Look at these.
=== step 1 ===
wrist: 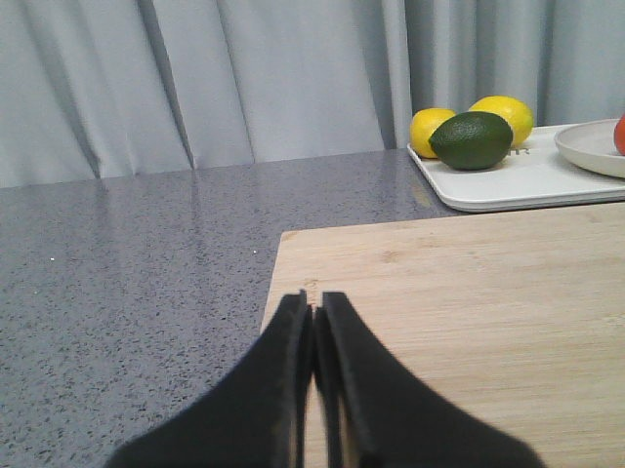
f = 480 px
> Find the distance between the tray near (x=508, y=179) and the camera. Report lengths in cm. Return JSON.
{"value_cm": 49.8}
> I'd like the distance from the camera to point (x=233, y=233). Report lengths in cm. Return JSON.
{"value_cm": 44.3}
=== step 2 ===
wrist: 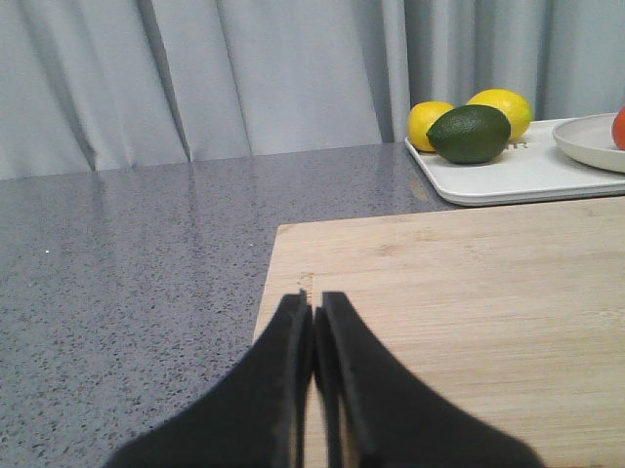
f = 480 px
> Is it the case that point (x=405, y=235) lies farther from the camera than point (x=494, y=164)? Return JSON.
{"value": false}
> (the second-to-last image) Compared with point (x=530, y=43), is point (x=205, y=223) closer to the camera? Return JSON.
{"value": true}
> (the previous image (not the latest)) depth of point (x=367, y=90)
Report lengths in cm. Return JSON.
{"value_cm": 66.3}
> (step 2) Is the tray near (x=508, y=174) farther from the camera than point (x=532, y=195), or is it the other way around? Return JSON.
{"value": "tray near (x=508, y=174)"}
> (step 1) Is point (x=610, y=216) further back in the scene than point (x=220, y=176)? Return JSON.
{"value": false}
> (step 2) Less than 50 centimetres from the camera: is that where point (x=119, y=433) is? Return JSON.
{"value": true}
